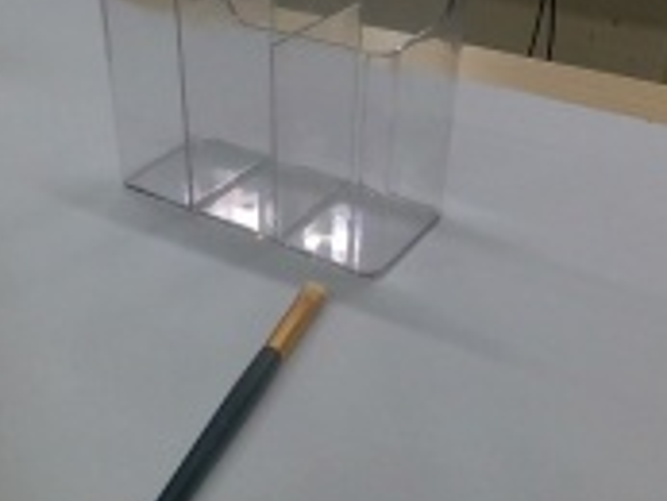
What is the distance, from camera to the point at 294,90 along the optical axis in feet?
0.913

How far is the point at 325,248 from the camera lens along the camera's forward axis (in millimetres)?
307

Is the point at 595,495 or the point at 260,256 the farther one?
the point at 260,256

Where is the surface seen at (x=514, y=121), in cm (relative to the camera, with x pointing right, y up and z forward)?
(8.6, 6.3, 41.5)

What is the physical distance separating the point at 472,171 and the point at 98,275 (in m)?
0.168

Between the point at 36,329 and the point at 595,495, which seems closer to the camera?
the point at 595,495

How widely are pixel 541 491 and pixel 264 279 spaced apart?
12.0 centimetres

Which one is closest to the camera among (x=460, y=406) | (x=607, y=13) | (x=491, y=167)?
(x=460, y=406)

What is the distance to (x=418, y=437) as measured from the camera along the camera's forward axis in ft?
0.794

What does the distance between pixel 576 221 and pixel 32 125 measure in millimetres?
258

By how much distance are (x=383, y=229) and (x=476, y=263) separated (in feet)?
0.133

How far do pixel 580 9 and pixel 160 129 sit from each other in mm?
1358

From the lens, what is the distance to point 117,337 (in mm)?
272

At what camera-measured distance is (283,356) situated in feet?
0.864

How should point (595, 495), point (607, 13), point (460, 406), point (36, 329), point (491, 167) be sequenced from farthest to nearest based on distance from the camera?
point (607, 13), point (491, 167), point (36, 329), point (460, 406), point (595, 495)

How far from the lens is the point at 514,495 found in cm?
22.7

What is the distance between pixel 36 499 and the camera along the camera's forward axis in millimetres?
217

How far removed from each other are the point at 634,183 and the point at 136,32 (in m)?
0.215

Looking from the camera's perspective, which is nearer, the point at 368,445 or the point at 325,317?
the point at 368,445

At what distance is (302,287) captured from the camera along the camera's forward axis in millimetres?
301

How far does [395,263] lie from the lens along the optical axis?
0.312 metres

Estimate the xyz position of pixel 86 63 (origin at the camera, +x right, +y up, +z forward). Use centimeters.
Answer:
(-14.5, 11.0, 47.4)

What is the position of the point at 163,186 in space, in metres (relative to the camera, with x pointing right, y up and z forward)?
(-0.070, 0.026, 0.340)
